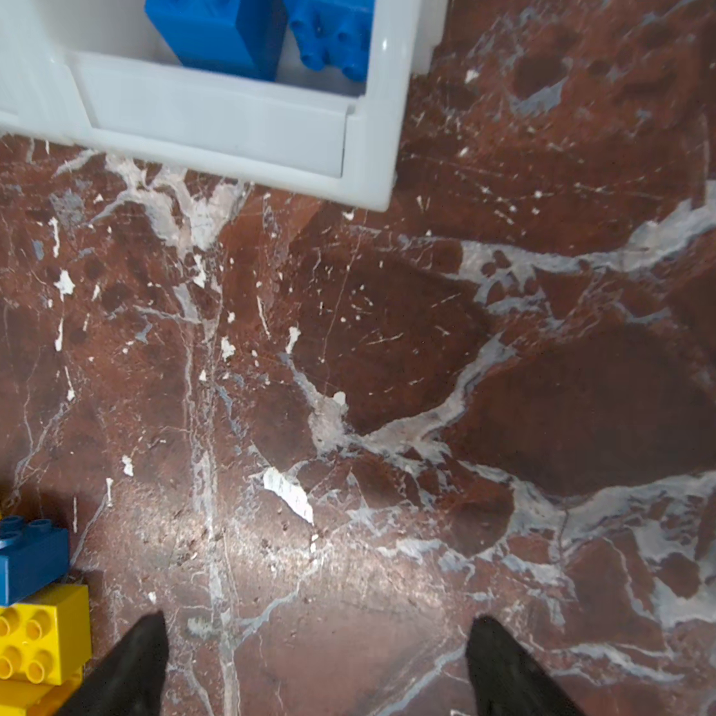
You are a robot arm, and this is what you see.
Q1. Would moving the gripper left in the camera's view bring it closer to the yellow lego near (28, 639)?
A: yes
B: no
A1. A

Q2. From which side should air be blown at the yellow lego near (28, 639) to move it away from the photo's middle, right or left?
A: right
B: left
A2. A

